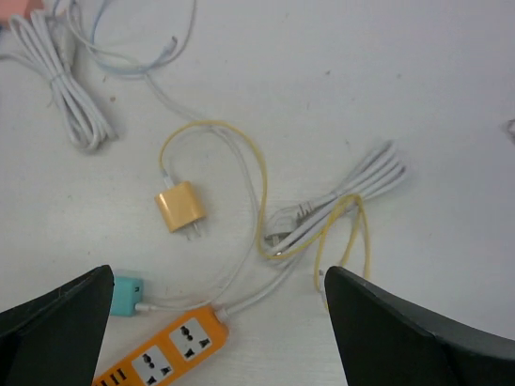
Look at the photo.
Depth of the yellow plug at (180, 207) from the viewer? Roughly is fine.
38 centimetres.
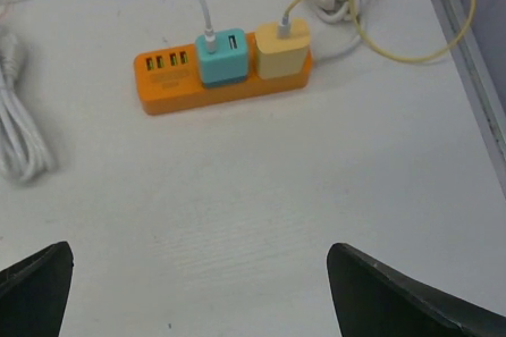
Depth of the yellow plug at (283, 49) from the viewer? Roughly is fine.
35 centimetres.
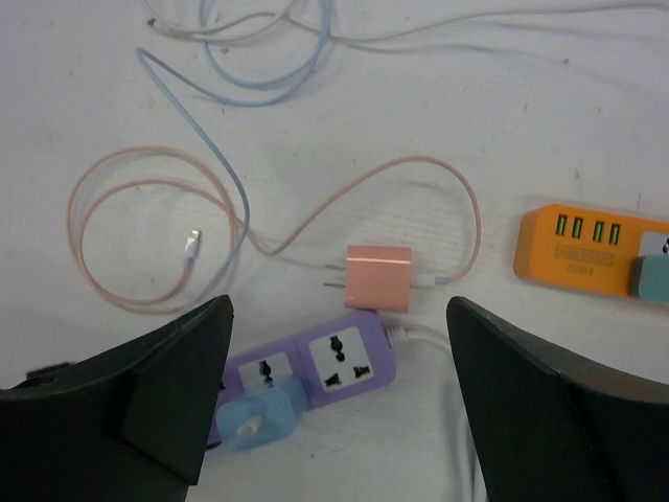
Depth of the pink plug at (378, 277) from the viewer? Roughly is fine.
26 centimetres.
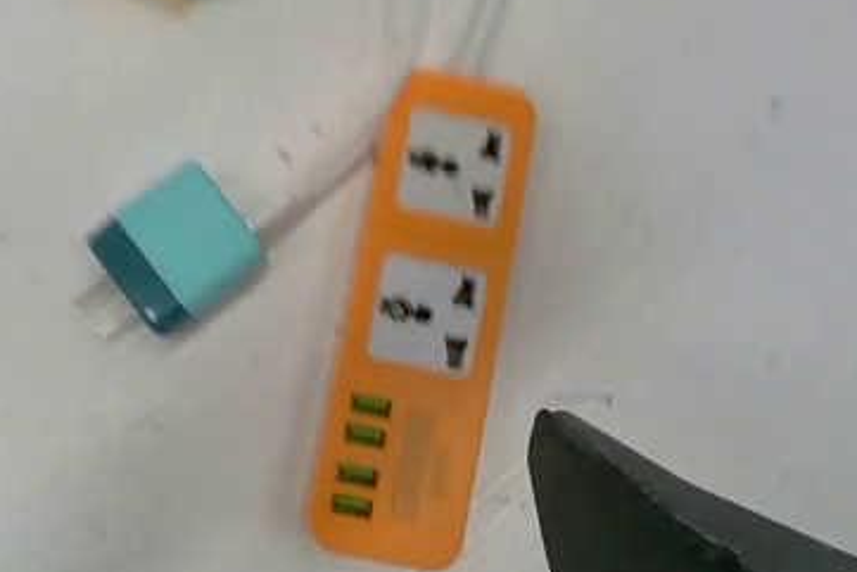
Depth of the orange power strip at (428, 319) from the viewer? Roughly is fine.
29 centimetres.
